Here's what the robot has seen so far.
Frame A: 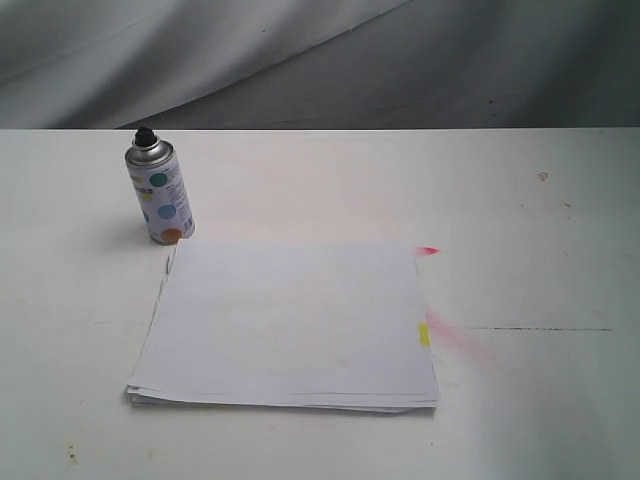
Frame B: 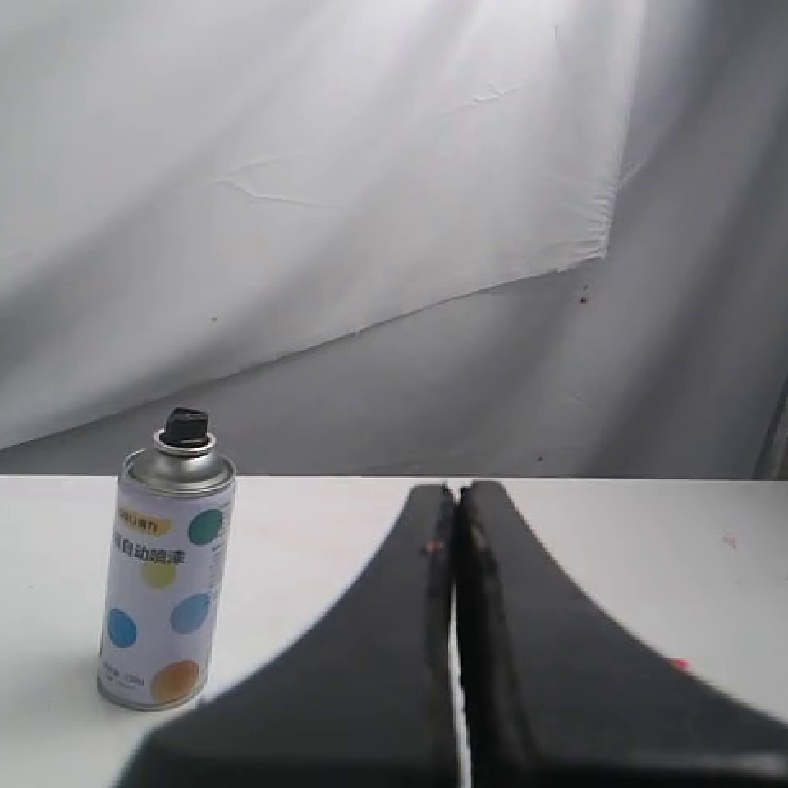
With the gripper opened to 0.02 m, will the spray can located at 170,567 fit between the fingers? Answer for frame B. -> no
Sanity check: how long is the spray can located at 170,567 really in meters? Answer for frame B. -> 0.164 m
